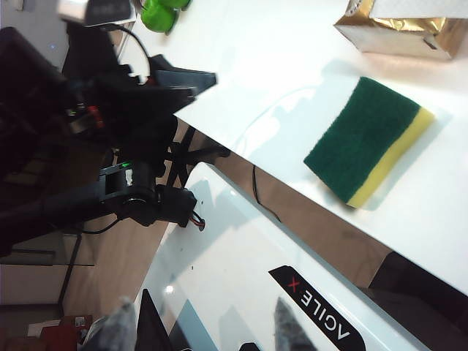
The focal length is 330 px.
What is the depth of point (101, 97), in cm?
28.8
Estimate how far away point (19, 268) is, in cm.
402.5
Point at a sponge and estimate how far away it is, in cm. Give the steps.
Pixel: (379, 123)
Opposite edges: (333, 191), (399, 94)
Size in pixels = √((399 - 333)² + (191 - 94)²) = 117 px
Physical size ≈ 10.0 cm
Distance from the camera = focal length × physical size / size in pixels = 330 × 10.0 / 117 = 28.2 cm
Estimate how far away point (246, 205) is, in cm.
46.8
